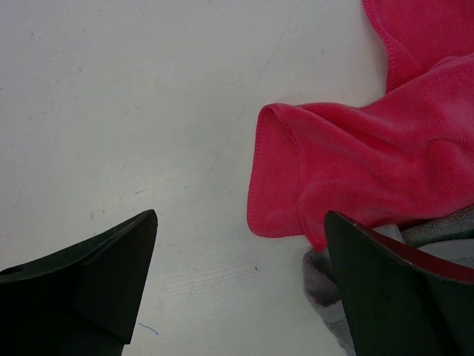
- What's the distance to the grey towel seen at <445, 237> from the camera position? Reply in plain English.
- The grey towel seen at <445, 237> is at a depth of 8.3 inches.
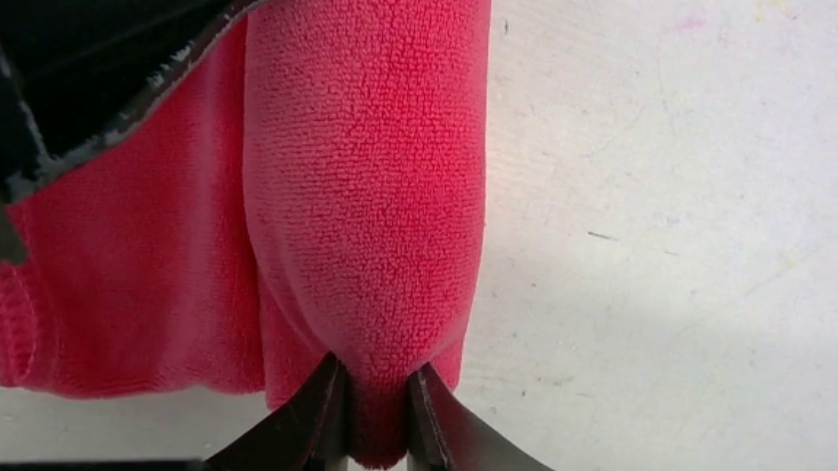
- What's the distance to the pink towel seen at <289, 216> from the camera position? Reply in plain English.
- The pink towel is at a depth of 5.0 inches.
